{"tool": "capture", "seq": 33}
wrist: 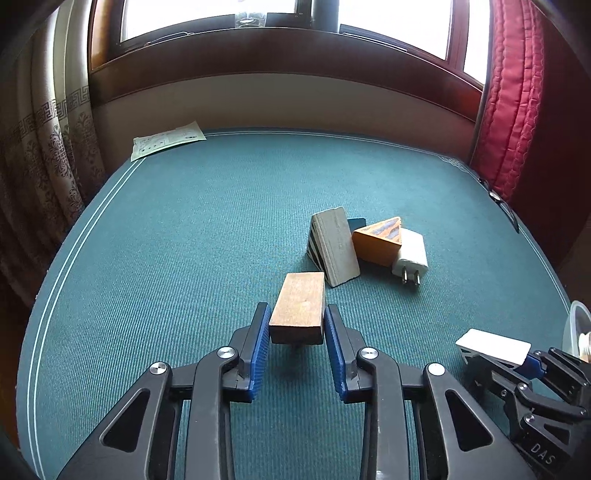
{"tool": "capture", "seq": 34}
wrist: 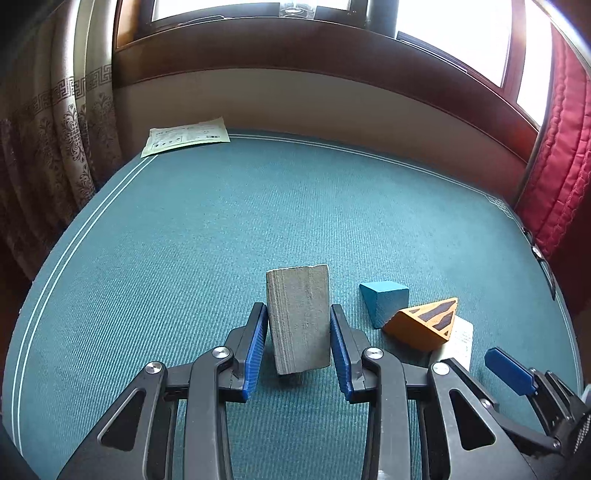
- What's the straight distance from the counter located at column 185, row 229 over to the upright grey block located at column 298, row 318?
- They're about 139 mm apart.
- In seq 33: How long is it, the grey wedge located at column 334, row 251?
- It comes to about 59 mm.
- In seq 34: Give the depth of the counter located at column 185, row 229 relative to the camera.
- 186 mm from the camera.
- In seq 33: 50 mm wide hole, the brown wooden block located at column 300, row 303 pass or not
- yep
